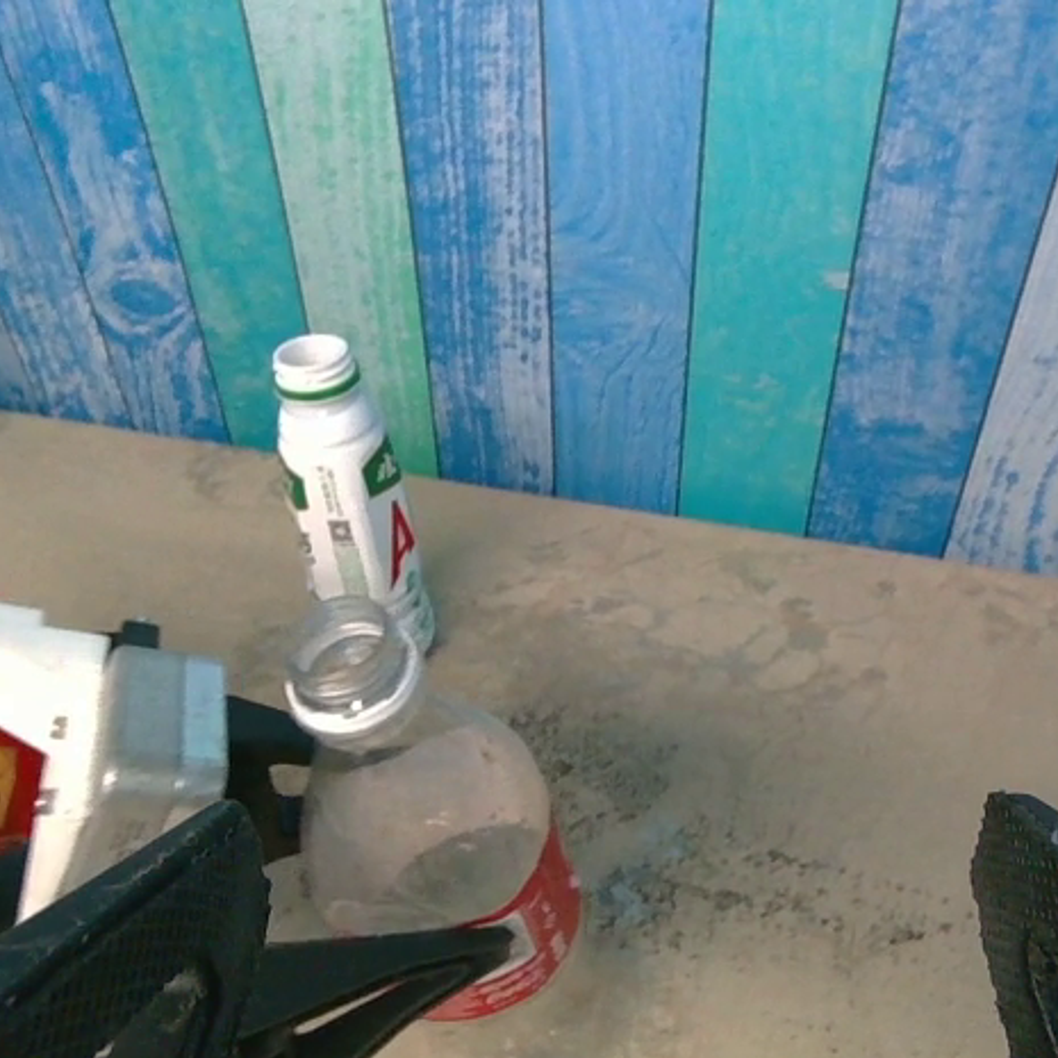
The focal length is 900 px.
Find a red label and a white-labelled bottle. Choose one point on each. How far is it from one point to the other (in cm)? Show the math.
Red label: pixel (531, 931), depth ≈ 26.2 cm
White-labelled bottle: pixel (356, 503), depth ≈ 44.9 cm
Difference in the image plane ≈ 16.9 cm
Depth difference = 44.9 - 26.2 = 18.7 cm
Total distance = √(difference in the image plane² + depth difference²) = √(16.9² + 18.7²) = 25.2 cm
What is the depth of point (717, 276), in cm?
55.2
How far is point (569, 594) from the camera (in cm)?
58.4
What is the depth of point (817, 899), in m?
0.42
